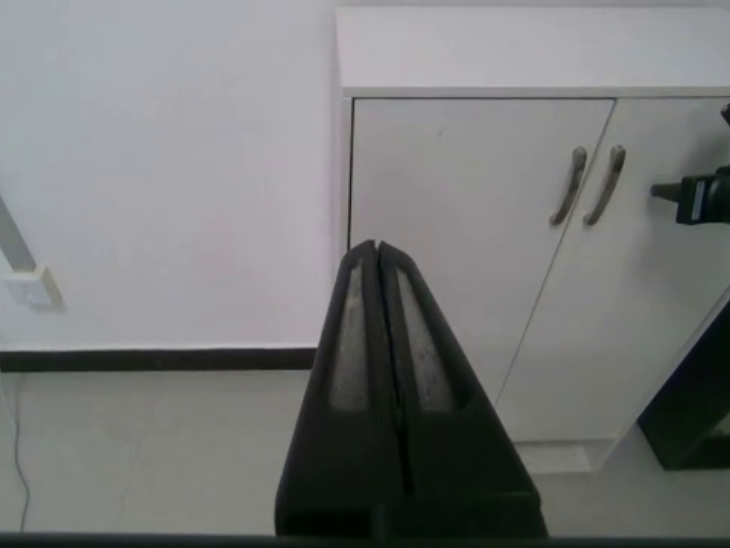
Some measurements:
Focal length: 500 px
From where the picture was taken, the spot at (505,134) is about 46 centimetres away.
Seen from the camera, of the spot at (263,283) and the cabinet located at (566,44) the further one is the spot at (263,283).
Looking through the camera, the spot at (671,139) is about 48 centimetres away.
Looking at the spot at (674,279) and the spot at (292,279), the camera sits closer to the spot at (674,279).
